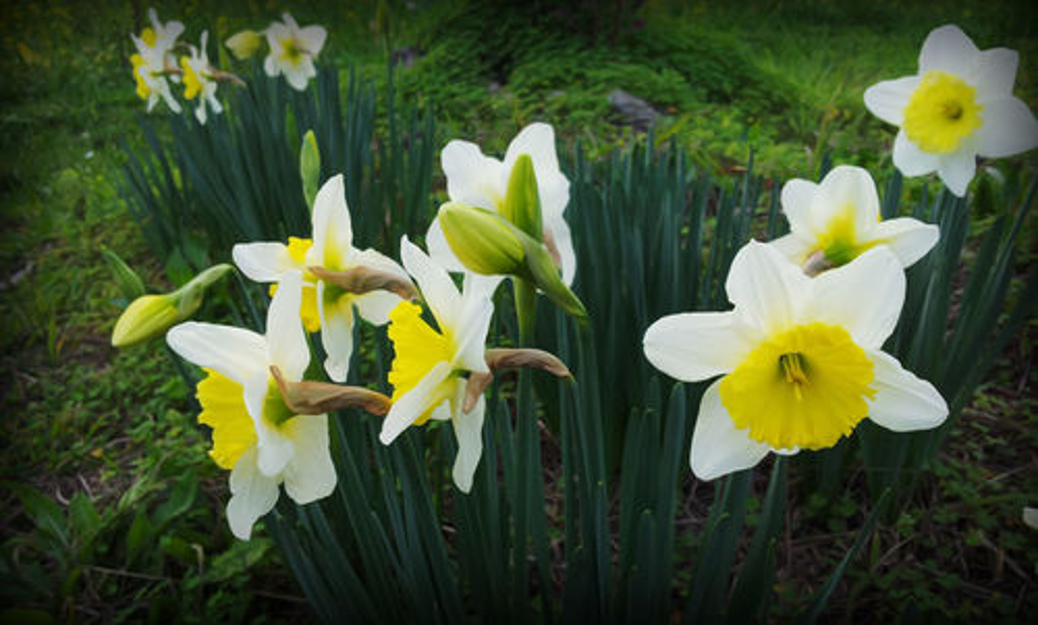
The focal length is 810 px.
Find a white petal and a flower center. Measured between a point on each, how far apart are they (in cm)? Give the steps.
White petal: pixel (468, 439), depth ~ 26.5 cm
Flower center: pixel (800, 389), depth ~ 28.0 cm
Offset across the image ~ 11.5 cm
Depth offset = 28.0 - 26.5 = 1.5 cm
Straight-line distance = sqrt(offset across the image**2 + depth offset**2) = sqrt(11.5**2 + 1.5**2) = 11.6 cm
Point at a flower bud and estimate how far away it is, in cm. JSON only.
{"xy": [482, 239], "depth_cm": 25.8}
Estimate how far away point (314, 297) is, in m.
0.334
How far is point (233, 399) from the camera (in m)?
0.292
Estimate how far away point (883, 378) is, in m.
0.271
